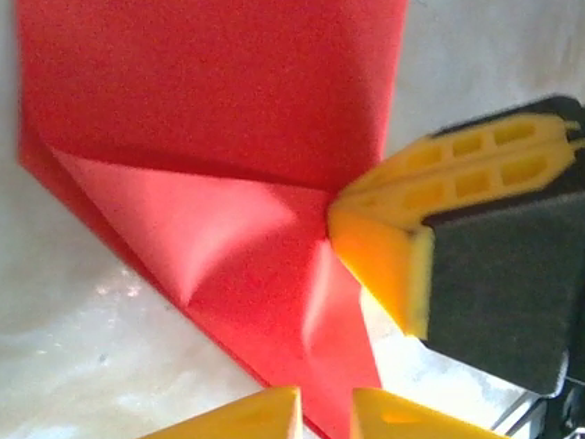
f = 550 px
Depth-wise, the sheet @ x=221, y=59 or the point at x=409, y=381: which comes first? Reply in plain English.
Out of the sheet @ x=221, y=59 and the point at x=409, y=381, closest to the camera is the sheet @ x=221, y=59.

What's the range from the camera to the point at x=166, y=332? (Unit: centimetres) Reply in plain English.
The point at x=166, y=332 is at a depth of 12.5 cm.

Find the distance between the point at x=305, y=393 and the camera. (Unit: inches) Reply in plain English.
The range from the camera to the point at x=305, y=393 is 6.1 in.

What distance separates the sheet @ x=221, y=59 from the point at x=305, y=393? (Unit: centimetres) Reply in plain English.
As the crow flies, the sheet @ x=221, y=59 to the point at x=305, y=393 is 9.3 cm.

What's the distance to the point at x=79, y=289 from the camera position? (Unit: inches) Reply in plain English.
Looking through the camera, the point at x=79, y=289 is about 4.3 in away.

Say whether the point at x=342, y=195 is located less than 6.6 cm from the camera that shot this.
no

